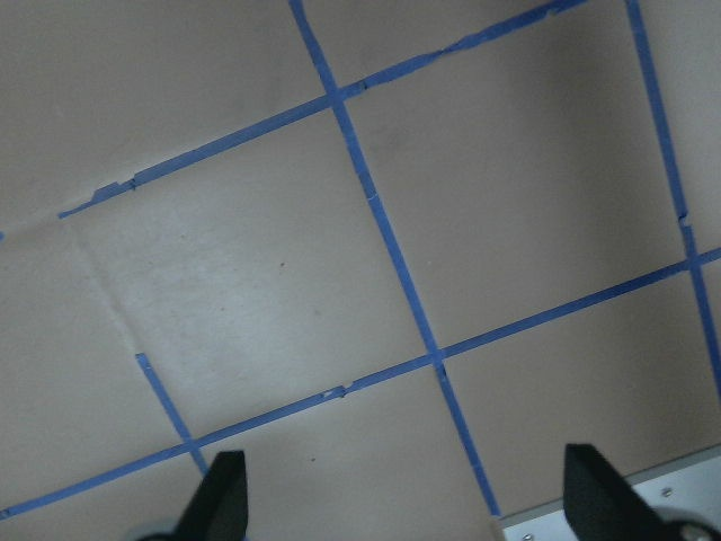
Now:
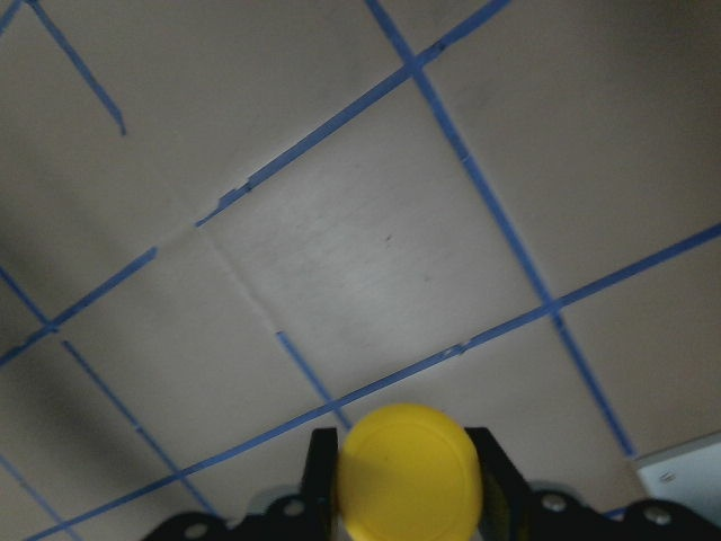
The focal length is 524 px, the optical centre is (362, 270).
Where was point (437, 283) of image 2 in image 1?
[327, 319]
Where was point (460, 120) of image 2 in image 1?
[373, 155]
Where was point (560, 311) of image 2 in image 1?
[443, 362]
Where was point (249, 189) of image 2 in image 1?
[133, 187]
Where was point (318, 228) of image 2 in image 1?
[207, 242]
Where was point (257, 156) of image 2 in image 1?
[151, 152]
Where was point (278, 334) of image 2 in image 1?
[139, 355]
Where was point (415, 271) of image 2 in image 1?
[305, 303]
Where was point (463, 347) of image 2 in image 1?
[345, 390]
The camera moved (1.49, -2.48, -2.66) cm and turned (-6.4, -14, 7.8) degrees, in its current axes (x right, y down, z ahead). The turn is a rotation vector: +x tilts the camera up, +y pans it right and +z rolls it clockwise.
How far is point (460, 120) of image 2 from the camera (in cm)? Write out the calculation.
Match in image 1: (373, 155)
Lens distortion: small
Without the rotation = (373, 155) rotated by (6.4, 14, -7.8) degrees = (485, 77)
Disparity in y = 77 - 120 = -43 px
Pixels from centre = 77 - 270 = -193 px
Depth = (focal length · move down - pixels from centre · move ahead) / disparity = (524 · (-2.48) - (-193) · (-2.66)) / (-43) = (-1299.52 - 513.38) / (-43) = -1812.9 / (-43) = 42.2 cm
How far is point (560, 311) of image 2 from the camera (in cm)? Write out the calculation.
Match in image 1: (443, 362)
Lens distortion: small
Without the rotation = (443, 362) rotated by (6.4, 14, -7.8) degrees = (589, 285)
Disparity in x = 589 - 560 = 29 px
Pixels from centre = 589 - 362 = 227 px
Depth = (focal length · move right - pixels from centre · move ahead) / disparity = (524 · 1.49 - 227 · (-2.66)) / 29 = (780.76 - (-603.82)) / 29 = 1384.58 / 29 = 47.7 cm
